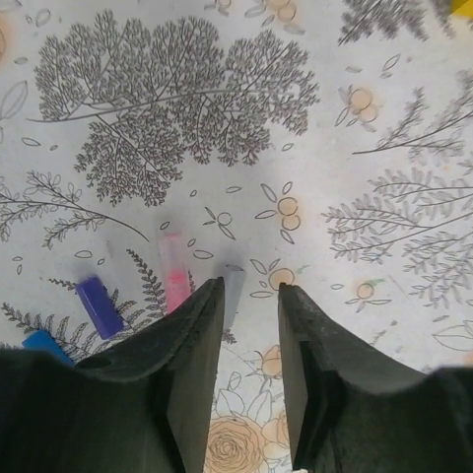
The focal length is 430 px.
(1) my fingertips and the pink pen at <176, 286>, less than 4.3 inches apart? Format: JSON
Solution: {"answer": true}
